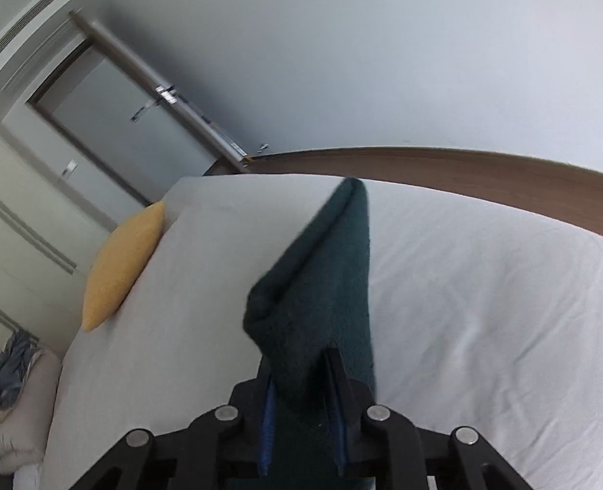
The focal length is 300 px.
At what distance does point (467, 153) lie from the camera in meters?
1.199

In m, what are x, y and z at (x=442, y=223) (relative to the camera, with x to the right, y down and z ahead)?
(0.118, -0.020, 0.231)

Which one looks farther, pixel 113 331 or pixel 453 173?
pixel 453 173

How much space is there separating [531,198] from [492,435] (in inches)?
43.17

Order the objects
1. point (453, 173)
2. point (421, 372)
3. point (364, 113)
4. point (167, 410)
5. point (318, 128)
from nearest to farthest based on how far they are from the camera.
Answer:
point (421, 372), point (167, 410), point (453, 173), point (364, 113), point (318, 128)

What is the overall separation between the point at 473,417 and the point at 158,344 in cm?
47.1

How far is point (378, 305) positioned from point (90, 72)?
4398mm

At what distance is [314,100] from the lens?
1.664 metres

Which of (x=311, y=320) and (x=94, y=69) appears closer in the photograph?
(x=311, y=320)

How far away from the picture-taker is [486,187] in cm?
103.7

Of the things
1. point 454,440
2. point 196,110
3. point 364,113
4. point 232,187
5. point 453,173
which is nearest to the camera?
point 454,440

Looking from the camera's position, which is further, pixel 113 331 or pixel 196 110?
pixel 196 110

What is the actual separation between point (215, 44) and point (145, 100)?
2147 mm

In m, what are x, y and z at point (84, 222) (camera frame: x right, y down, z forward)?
(-1.936, -0.264, 2.163)

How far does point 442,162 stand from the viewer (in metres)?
1.298

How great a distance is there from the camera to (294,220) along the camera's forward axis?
39.0 centimetres

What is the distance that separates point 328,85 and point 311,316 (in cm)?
168.7

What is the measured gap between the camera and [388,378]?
17.6cm

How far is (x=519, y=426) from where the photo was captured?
0.336 feet

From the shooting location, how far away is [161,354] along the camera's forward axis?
0.414 meters

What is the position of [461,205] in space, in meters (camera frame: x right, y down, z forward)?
(0.137, -0.037, 0.230)

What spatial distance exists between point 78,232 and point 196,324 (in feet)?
8.359

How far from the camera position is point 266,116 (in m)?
2.119
